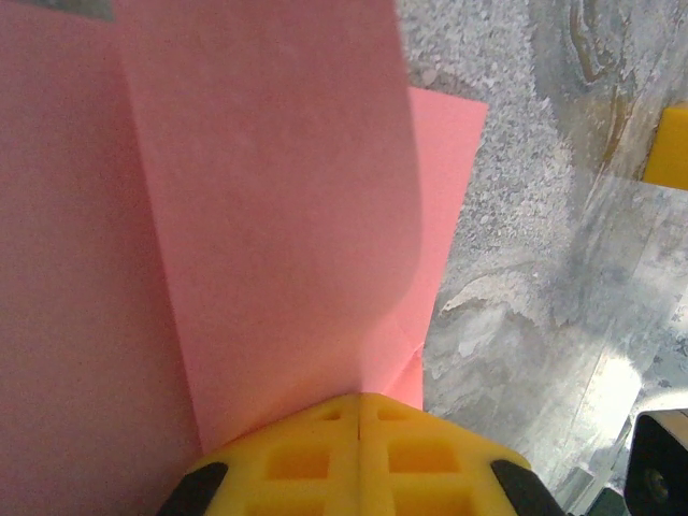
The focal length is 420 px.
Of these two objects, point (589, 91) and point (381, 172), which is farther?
point (589, 91)

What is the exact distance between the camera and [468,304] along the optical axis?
0.376 feet

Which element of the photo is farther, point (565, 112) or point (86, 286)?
point (565, 112)

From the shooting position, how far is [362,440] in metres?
0.070

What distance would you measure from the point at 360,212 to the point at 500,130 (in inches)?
1.79

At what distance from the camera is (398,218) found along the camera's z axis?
0.079 meters

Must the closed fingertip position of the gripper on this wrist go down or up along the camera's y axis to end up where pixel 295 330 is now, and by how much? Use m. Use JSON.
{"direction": "up", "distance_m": 0.023}

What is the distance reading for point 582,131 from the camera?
126 millimetres

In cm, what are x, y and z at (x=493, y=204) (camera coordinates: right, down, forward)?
(3.6, -1.3, 10.5)

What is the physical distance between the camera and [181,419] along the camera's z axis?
0.063 meters

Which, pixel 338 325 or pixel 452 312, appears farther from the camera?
pixel 452 312

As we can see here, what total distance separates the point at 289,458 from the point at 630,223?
0.661ft

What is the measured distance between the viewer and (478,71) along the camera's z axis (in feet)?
0.271

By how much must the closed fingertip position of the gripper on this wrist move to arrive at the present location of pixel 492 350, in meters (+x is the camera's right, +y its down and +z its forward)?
(0.046, -0.005, 0.046)

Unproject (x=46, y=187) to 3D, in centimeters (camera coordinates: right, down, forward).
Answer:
(-3.1, -0.7, 4.3)

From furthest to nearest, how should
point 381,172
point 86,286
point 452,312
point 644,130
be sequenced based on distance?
point 644,130 > point 452,312 > point 381,172 > point 86,286

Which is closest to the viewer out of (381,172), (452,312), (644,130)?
(381,172)

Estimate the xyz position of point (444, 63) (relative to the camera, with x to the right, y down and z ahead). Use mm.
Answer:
(17, -35, 75)

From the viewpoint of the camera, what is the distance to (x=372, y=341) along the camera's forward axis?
0.087 meters

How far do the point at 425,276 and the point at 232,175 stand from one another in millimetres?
52

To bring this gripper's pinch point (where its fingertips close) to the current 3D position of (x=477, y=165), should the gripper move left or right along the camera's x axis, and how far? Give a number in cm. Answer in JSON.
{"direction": "right", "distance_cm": 2.7}

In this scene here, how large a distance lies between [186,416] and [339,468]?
0.024 m

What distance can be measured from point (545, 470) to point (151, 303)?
299 millimetres

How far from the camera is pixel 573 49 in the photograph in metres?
0.105

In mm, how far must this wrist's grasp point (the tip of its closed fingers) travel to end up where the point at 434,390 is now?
35

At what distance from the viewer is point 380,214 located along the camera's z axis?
7.5 cm

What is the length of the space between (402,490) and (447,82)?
0.225 feet
